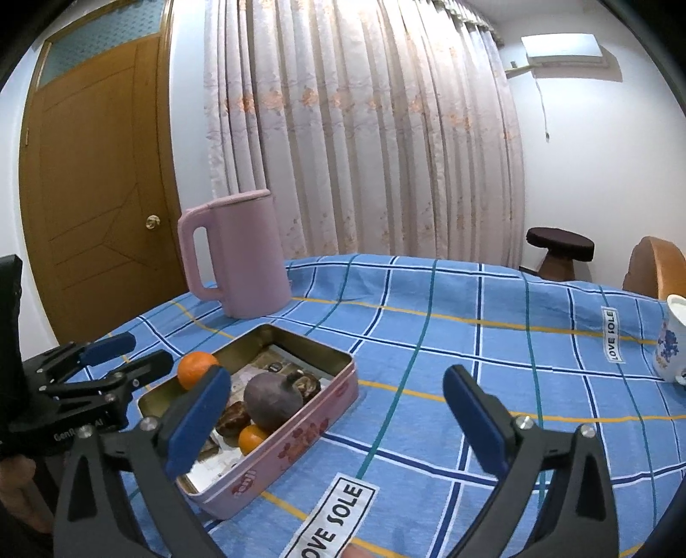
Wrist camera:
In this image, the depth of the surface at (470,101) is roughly 1.302 meters.
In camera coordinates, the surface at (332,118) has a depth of 1.008 meters.
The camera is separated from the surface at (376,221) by 1.295 meters.
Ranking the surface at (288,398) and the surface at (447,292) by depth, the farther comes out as the surface at (447,292).
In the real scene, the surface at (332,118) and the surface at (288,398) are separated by 1.204 meters, point to point.
